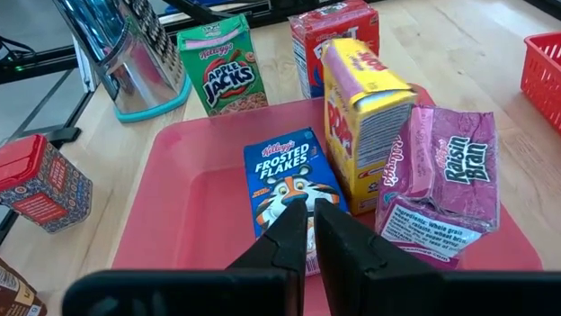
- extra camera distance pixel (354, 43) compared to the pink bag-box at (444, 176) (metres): 0.077
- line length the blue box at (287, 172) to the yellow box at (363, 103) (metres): 0.103
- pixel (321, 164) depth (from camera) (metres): 0.250
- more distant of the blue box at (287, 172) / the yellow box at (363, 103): blue box
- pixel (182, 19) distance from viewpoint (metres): 0.596
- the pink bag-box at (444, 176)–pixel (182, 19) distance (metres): 0.614
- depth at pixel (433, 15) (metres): 0.470
